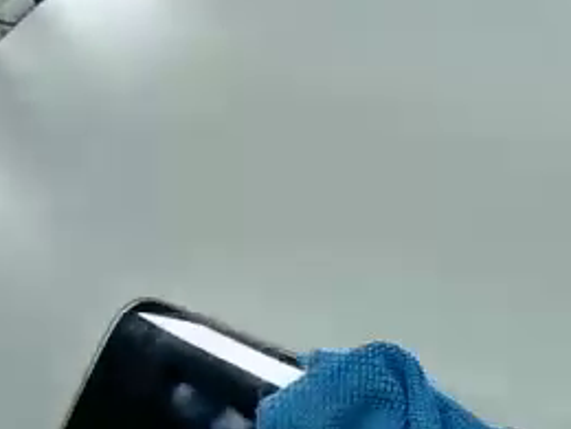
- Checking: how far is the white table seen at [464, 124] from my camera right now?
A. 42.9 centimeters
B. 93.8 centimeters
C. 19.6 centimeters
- C. 19.6 centimeters
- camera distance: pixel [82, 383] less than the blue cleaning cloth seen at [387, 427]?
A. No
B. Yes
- A. No
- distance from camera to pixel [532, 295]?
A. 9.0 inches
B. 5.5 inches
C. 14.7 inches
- B. 5.5 inches
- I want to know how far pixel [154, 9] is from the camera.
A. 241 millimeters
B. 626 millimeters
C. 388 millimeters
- C. 388 millimeters
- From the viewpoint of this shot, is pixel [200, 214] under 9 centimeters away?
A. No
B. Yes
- A. No
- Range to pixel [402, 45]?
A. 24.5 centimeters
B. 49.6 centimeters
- A. 24.5 centimeters
